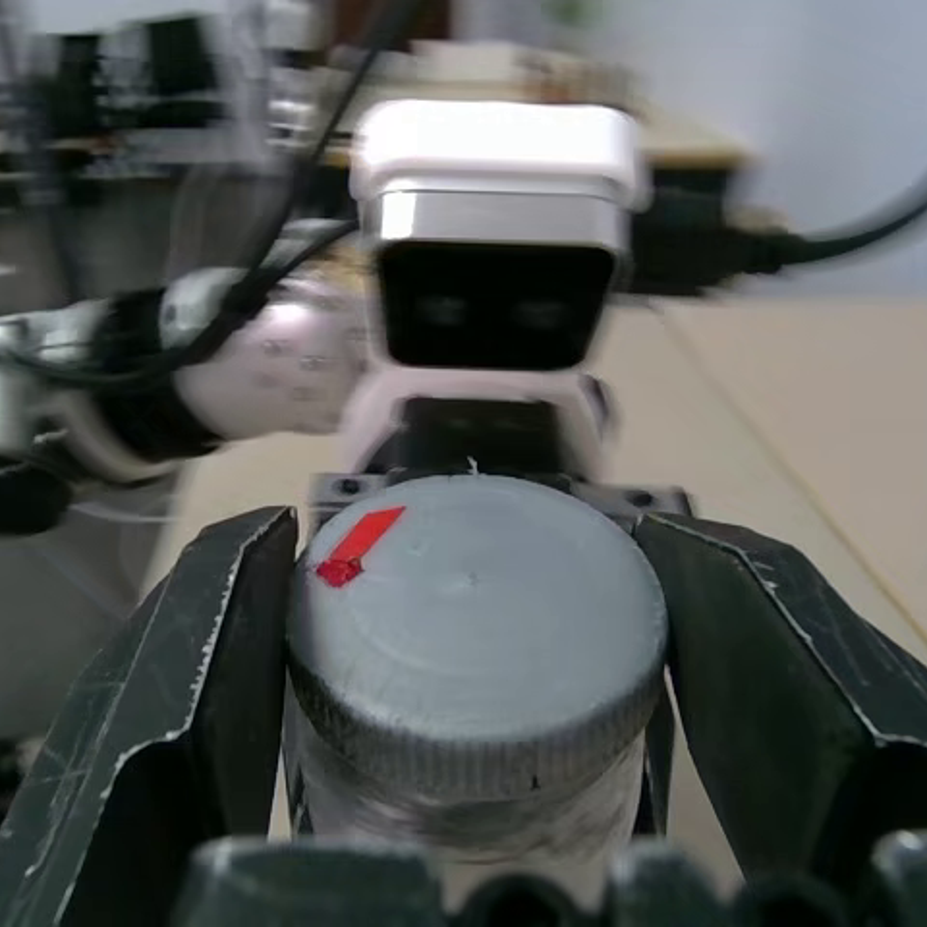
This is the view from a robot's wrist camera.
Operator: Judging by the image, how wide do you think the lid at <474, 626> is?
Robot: 4.2 cm
